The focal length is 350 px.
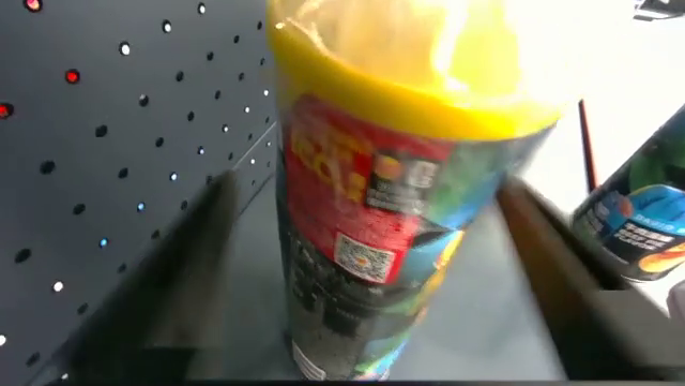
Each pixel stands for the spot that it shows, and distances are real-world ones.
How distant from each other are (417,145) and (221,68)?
18.2 centimetres

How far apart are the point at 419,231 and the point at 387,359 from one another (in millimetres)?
99

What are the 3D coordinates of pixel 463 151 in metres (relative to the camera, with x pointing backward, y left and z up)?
(-0.065, -0.023, 0.009)

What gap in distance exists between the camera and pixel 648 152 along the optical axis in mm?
225

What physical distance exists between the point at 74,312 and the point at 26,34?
12.7cm

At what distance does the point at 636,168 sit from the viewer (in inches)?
9.09

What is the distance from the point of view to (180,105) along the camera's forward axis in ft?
0.623

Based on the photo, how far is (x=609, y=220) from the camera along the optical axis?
0.246 meters

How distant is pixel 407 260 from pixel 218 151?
7.12 inches

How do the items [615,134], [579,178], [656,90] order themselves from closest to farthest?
[579,178]
[615,134]
[656,90]

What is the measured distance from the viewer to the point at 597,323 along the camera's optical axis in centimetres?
7.6

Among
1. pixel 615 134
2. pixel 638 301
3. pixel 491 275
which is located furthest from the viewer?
pixel 615 134

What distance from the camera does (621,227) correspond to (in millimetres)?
238

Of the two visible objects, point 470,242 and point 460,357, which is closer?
point 460,357

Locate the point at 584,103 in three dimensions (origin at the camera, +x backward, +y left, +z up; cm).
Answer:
(-47.3, -33.4, 13.3)

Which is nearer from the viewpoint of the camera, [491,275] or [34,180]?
[34,180]

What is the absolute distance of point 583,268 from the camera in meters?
0.084

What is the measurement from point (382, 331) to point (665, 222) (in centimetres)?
21.2

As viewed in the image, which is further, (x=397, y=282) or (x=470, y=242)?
(x=470, y=242)

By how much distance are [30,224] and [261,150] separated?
6.66 inches

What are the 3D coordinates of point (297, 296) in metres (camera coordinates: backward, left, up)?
(-0.131, 0.016, -0.035)

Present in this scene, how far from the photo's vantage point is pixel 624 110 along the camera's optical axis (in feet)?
1.580

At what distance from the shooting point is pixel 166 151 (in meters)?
0.191
